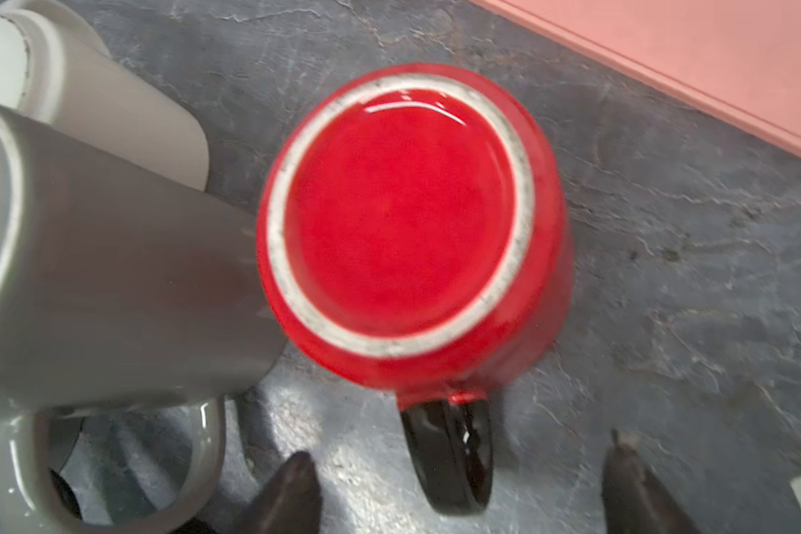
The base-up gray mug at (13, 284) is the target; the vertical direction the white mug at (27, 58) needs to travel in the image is down.
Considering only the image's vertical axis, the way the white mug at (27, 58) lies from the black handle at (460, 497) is up.
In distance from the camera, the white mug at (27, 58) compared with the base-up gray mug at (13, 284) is farther.
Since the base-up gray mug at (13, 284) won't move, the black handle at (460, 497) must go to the left in the image to meet it.
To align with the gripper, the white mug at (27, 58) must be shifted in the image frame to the right.
